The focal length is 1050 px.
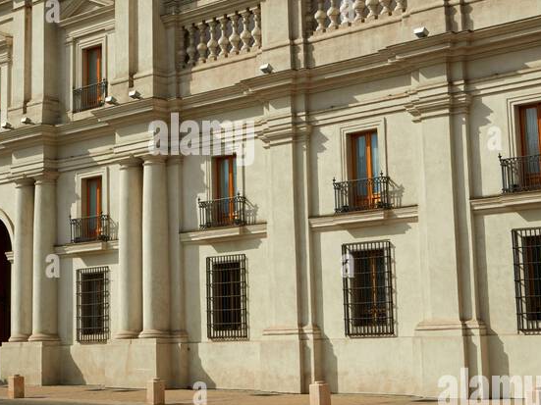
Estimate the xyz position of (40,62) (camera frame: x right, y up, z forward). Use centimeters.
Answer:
(-727, 445, 3293)

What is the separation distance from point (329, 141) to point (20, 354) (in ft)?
40.2

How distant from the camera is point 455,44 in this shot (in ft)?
78.1

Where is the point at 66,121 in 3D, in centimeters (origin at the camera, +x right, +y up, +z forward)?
(-634, 253, 3240)

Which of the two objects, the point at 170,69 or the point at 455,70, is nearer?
the point at 455,70

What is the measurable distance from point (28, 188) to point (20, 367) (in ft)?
18.4

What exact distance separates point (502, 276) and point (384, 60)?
19.1 feet

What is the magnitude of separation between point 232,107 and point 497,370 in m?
10.3

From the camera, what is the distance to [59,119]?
32.7 metres

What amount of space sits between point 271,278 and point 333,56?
580 centimetres

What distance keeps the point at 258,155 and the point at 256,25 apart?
3.56 meters

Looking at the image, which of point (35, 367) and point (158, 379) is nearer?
point (158, 379)

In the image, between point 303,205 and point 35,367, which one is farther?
point 35,367

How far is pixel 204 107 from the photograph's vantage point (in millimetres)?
29138

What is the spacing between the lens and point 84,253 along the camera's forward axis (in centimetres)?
3126

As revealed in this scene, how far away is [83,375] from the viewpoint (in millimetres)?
30778

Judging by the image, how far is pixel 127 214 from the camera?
29713 mm

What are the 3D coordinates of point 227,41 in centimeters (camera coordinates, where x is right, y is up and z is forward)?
(-119, 443, 2892)

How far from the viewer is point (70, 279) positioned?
31.7 metres

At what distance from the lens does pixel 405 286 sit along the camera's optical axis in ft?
80.5

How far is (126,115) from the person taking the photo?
2991 centimetres
